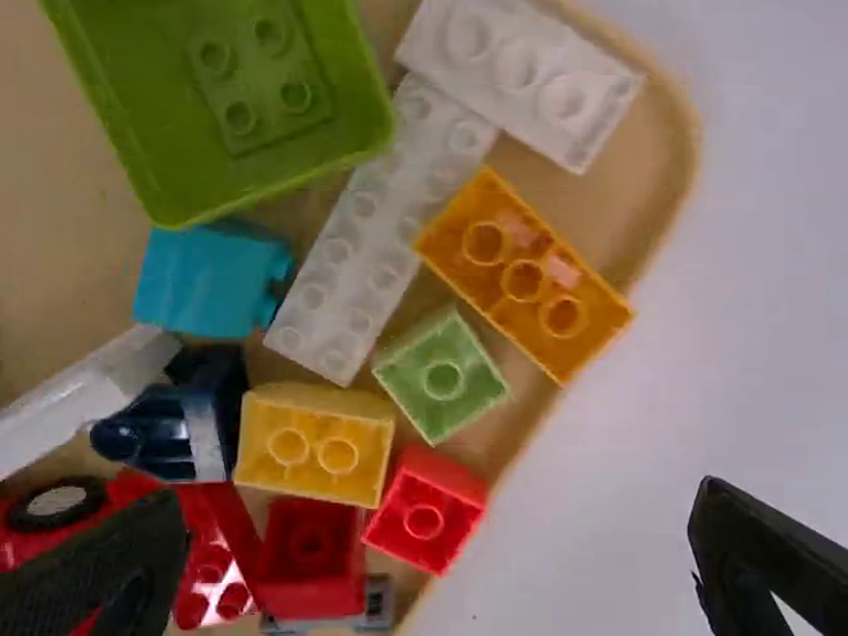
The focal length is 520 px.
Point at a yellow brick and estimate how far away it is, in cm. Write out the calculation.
Position in the image: (316, 444)
Edge pixels: (240, 429), (389, 453)
Span in the image = √((389 - 240)² + (453 - 429)²) = 151 px
Physical span ≈ 4.8 cm
Distance = focal length × physical span / span in the image = 520 × 4.8 / 151 = 16.5 cm
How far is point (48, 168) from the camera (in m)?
0.17
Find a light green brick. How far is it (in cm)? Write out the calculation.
Position in the image: (441, 376)
Edge pixels: (409, 333), (471, 420)
Span in the image = √((471 - 409)² + (420 - 333)²) = 107 px
Physical span ≈ 3.4 cm
Distance = focal length × physical span / span in the image = 520 × 3.4 / 107 = 16.5 cm
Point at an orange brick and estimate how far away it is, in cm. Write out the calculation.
Position in the image: (525, 278)
Edge pixels: (446, 205), (596, 351)
Span in the image = √((596 - 446)² + (351 - 205)²) = 209 px
Physical span ≈ 6.4 cm
Distance = focal length × physical span / span in the image = 520 × 6.4 / 209 = 15.9 cm
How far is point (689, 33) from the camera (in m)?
0.16
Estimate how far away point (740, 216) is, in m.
0.17
